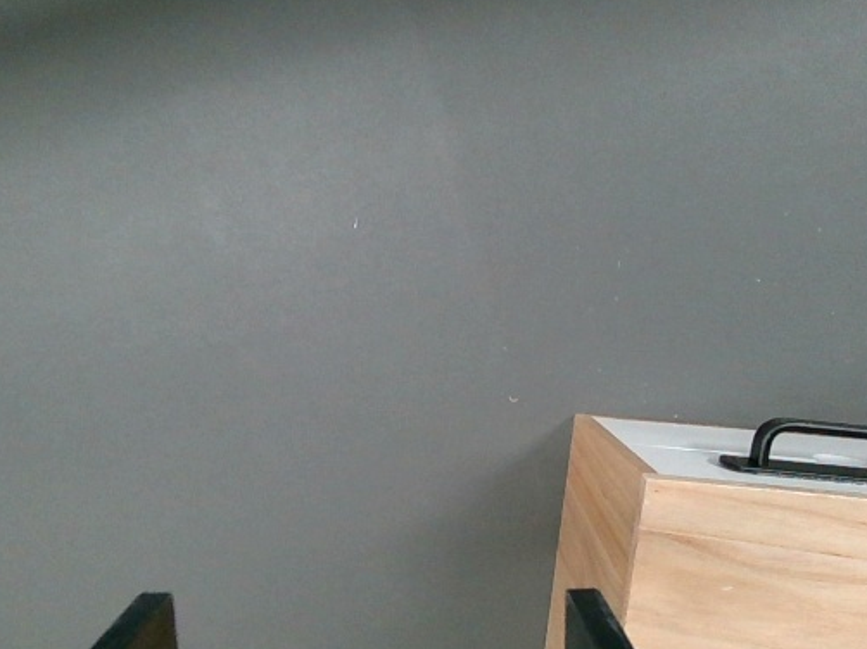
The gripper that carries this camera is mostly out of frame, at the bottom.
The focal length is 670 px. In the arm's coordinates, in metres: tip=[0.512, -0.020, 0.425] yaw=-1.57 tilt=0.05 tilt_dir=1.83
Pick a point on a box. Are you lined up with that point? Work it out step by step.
Box: pixel (771, 601)
Spot straight below the gripper: (428, 400)
Error right in the picture ≈ 0.206 m
Error up in the picture ≈ -0.093 m
Picture right, in the arm's axes = (cos(yaw), sin(yaw)) = (cos(-1.57), sin(-1.57)) = (0.001, -1.000)
Picture up, in the arm's axes = (-sin(yaw), cos(yaw)) = (1.000, 0.001)
Move = error right × picture right + error up × picture up = 0.206 × (0.001, -1.000) + (-0.093) × (1.000, 0.001) = (-0.093, -0.206) m
Target = tip + move = (0.512, -0.020) + (-0.093, -0.206) = (0.419, -0.226) m
Length of the move = √((-0.093)² + (-0.206)²) = 0.226 m
Lined up (within 0.02 m)? 0.226 ≥ 0.02, so no
